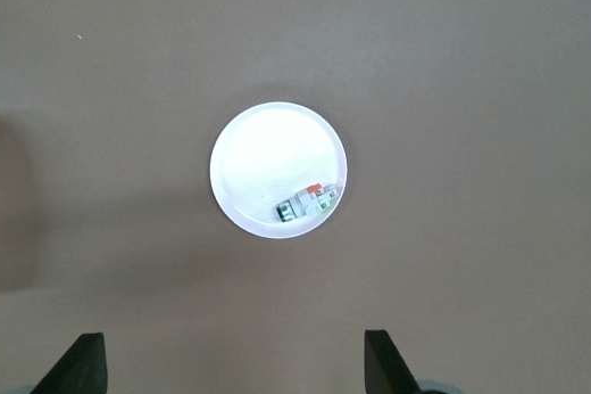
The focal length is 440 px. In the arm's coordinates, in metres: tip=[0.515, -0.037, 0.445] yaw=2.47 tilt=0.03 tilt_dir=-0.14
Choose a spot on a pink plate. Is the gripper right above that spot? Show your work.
Pink plate: at (261, 161)
Going straight down, the gripper lands at: (262, 179)
Error right in the image ~ -0.001 m
Error up in the image ~ 0.026 m
Image right, in the arm's axes = (cos(yaw), sin(yaw)) = (cos(2.47), sin(2.47)) = (-0.783, 0.622)
Image up, in the arm's axes = (-sin(yaw), cos(yaw)) = (-0.622, -0.783)
Move = error right * image right + error up * image up = -0.001 * (-0.783, 0.622) + 0.026 * (-0.622, -0.783) = (-0.015, -0.021) m
Goal = tip + move = (0.515, -0.037) + (-0.015, -0.021) = (0.500, -0.058) m
Distance to move = sqrt((-0.015)**2 + (-0.021)**2) = 0.026 m
Lined up (within 0.02 m)? 0.026 >= 0.02, so no
